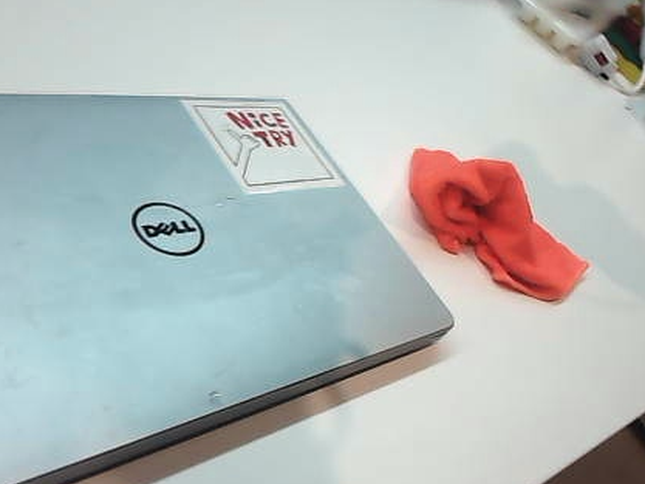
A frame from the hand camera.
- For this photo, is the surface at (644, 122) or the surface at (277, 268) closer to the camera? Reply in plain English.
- For the surface at (644, 122) versus the surface at (277, 268), closer to the camera is the surface at (277, 268).
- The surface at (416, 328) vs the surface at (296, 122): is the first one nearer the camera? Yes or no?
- yes
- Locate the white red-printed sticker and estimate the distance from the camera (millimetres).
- (263, 144), 510 millimetres
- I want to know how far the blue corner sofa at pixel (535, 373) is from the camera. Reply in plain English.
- I don't see a blue corner sofa.
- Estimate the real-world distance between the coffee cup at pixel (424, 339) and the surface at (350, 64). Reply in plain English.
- I can't tell, because I don't see any coffee cup.
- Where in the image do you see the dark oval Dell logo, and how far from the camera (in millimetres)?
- (170, 229), 409 millimetres
